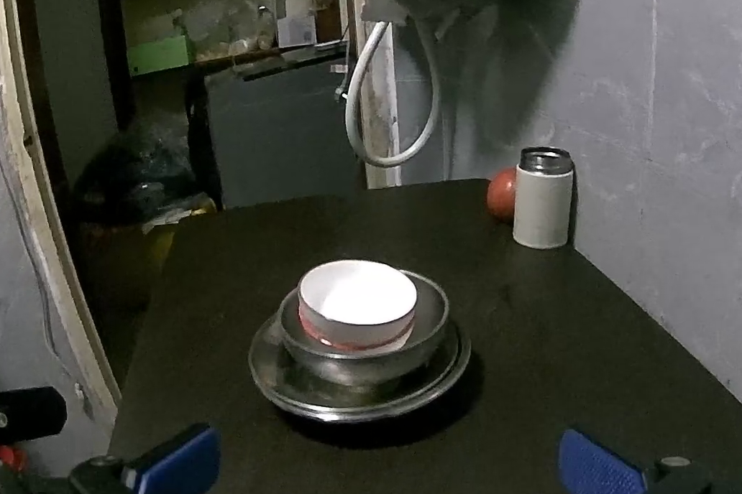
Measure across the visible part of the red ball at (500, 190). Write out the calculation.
True span ≈ 6.4 cm
Edges: (498, 220), (502, 170)
Apparent span = √((502 − 498)² + (220 − 170)²) = 50 px
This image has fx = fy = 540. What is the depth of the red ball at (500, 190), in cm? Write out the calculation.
Depth = focal length × true span / apparent span = 540 × 6.4 / 50 = 69.1 cm
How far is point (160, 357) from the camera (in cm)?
45.7
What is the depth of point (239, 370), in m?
0.439
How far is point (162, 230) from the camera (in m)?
1.813
